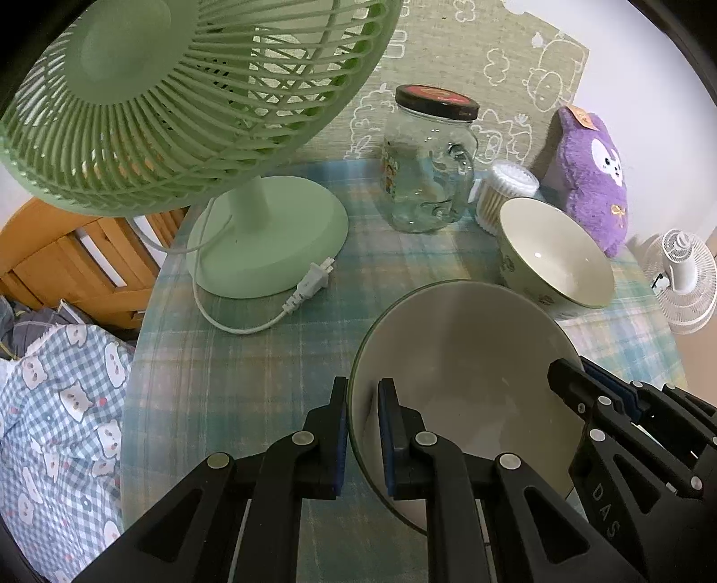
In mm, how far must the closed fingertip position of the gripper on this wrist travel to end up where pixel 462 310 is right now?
68

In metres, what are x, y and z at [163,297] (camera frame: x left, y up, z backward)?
(0.194, 0.015, -0.219)

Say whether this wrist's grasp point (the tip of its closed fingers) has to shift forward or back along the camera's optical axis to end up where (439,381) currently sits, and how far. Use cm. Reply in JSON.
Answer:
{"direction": "forward", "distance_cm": 2.4}

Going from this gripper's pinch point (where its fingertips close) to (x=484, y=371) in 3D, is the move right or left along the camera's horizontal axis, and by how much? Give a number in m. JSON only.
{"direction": "right", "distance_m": 0.074}

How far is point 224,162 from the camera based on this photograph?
0.103 meters

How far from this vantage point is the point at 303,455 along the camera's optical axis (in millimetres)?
69

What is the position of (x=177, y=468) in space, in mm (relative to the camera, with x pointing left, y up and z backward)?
(134, -113, -143)

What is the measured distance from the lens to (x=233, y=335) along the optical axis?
0.203 metres

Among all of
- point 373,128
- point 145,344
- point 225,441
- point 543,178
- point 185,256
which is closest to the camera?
point 225,441

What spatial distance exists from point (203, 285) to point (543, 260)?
0.323 metres

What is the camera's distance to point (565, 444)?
0.342ft

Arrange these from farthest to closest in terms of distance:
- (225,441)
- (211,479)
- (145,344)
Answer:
(145,344) → (225,441) → (211,479)

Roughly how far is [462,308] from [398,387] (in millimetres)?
55

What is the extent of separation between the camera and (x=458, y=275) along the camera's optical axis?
246 mm

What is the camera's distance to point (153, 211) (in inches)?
4.63

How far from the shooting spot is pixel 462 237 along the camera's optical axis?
0.275 m

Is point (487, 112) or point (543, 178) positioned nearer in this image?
point (487, 112)

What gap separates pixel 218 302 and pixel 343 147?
248mm

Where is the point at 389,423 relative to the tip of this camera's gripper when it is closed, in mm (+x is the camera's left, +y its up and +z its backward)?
(-9, -2, 45)

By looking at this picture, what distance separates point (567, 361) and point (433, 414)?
0.275ft

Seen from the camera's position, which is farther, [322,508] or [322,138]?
[322,138]

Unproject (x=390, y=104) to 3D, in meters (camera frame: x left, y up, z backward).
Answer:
(-0.034, 0.252, -0.263)

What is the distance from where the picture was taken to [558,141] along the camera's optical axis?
28.3 cm

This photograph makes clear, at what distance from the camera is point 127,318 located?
50.7cm

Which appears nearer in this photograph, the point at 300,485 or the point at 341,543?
the point at 300,485

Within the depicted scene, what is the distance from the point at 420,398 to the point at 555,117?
42.7cm

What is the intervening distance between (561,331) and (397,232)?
0.192m
